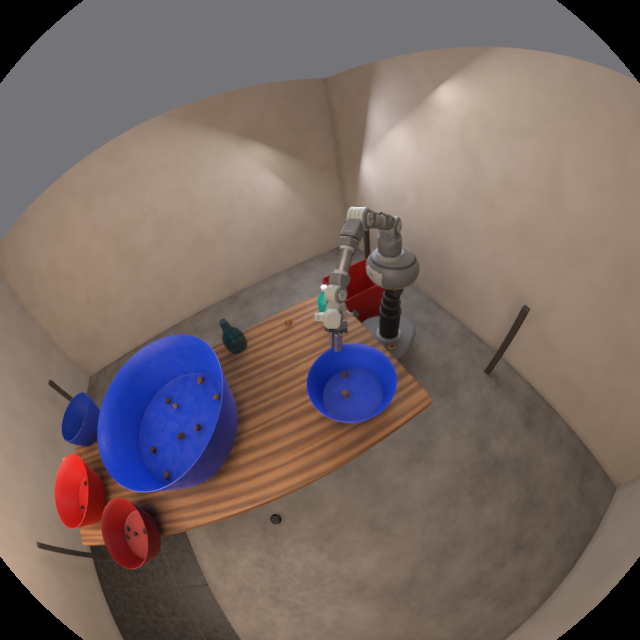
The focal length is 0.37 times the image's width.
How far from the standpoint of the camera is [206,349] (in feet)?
3.184

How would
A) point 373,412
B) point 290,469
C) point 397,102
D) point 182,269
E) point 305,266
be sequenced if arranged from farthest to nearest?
point 305,266, point 182,269, point 397,102, point 373,412, point 290,469

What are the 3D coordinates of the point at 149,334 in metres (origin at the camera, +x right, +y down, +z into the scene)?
(-2.312, 0.197, 2.680)

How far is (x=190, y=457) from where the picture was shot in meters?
0.828

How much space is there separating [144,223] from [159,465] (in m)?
2.331

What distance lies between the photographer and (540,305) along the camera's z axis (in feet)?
4.015

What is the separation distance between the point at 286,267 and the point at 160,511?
3.024 meters

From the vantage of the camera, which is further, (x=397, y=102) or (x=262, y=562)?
(x=397, y=102)

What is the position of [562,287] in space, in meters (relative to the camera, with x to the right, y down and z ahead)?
(1.614, -0.216, 0.999)

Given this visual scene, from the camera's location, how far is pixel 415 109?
4.243 ft

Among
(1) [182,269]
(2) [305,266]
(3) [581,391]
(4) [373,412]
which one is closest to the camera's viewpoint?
(4) [373,412]

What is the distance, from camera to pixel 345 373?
101.5 cm

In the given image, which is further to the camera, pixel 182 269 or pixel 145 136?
pixel 182 269

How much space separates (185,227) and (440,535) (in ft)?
11.597

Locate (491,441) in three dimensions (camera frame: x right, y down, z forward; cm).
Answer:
(128.5, 91.0, 131.1)

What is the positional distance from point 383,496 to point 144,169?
3.456 meters

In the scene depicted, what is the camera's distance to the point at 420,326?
86.11 inches

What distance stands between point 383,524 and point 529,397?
1572 mm

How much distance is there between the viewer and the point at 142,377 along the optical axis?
1.012 metres

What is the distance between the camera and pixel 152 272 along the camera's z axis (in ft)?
7.490

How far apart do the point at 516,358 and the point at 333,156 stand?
9.827 ft

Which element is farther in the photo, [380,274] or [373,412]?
[380,274]

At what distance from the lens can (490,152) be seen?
1033 mm
